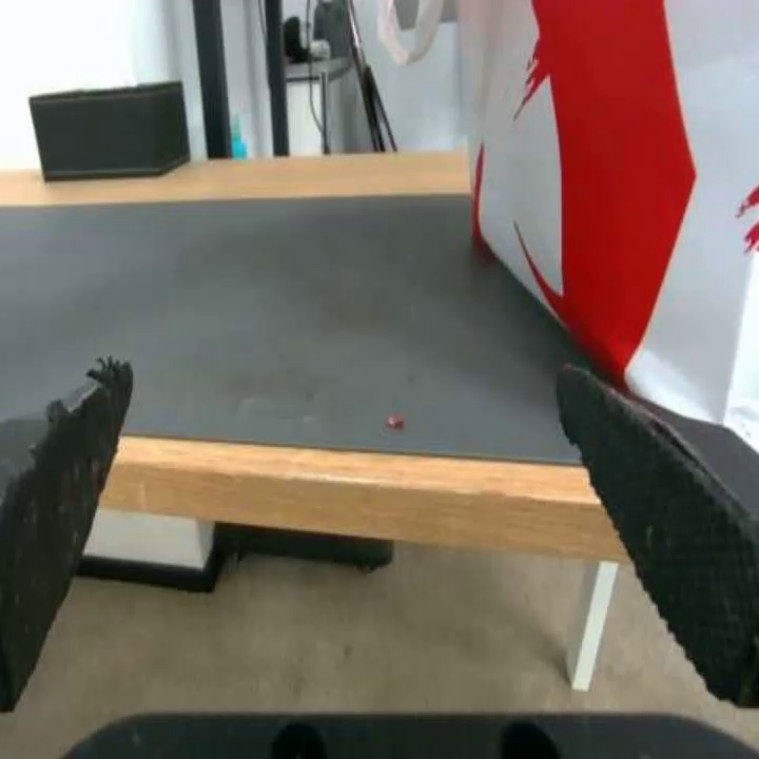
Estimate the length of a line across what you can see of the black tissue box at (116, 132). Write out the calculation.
Actual span ≈ 22.8 cm
Opposite edges: (37, 140), (186, 126)
Apparent span = √((186 − 37)² + (140 − 126)²) = 150 px
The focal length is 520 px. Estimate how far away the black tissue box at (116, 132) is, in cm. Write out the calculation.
Depth = focal length × actual span ÷ apparent span = 520 × 22.8 ÷ 150 = 79.0 cm
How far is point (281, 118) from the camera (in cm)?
154.1
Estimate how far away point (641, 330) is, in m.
0.214
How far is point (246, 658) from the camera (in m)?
1.098
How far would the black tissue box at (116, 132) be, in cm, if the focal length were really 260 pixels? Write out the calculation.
Depth = focal length × actual span ÷ apparent span = 260 × 22.8 ÷ 150 = 39.5 cm
